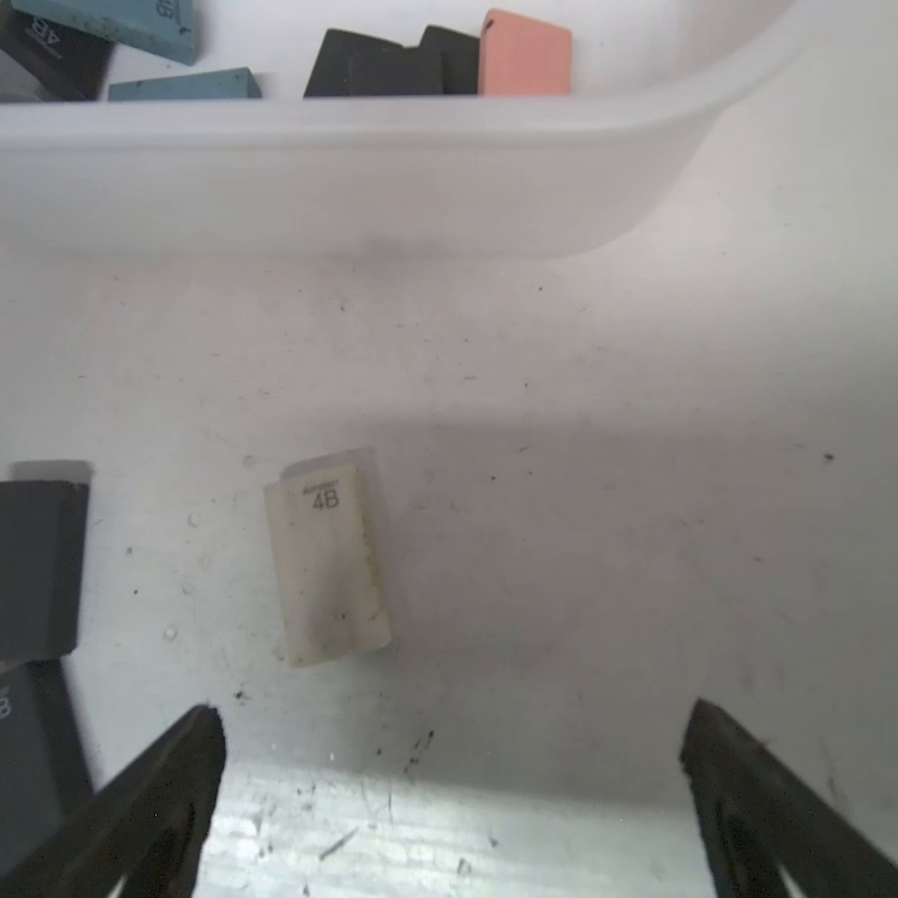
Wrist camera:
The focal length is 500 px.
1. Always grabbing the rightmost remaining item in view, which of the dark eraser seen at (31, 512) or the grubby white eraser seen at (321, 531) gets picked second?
The dark eraser
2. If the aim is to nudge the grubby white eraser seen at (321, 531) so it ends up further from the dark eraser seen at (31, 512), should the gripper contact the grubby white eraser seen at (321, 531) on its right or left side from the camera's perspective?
Left
